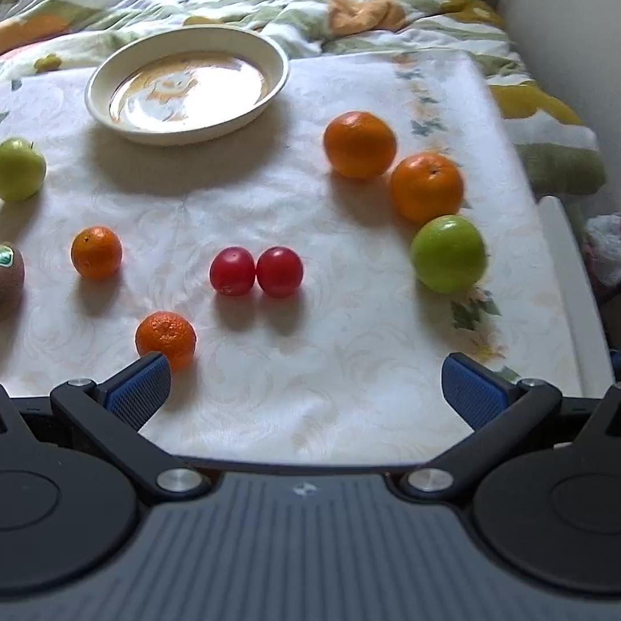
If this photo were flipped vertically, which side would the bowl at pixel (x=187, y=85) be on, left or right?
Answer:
left
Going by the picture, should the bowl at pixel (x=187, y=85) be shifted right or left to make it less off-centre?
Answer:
right
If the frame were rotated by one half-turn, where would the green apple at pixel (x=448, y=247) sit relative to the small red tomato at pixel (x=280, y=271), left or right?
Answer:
left
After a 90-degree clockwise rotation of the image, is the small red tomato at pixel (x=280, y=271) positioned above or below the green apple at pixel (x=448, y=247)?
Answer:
above
